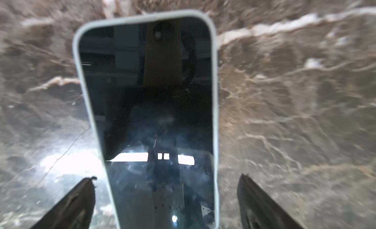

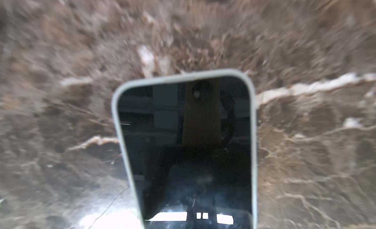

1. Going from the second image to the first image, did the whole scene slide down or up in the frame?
up
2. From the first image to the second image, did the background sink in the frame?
yes
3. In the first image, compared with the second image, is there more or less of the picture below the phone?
more
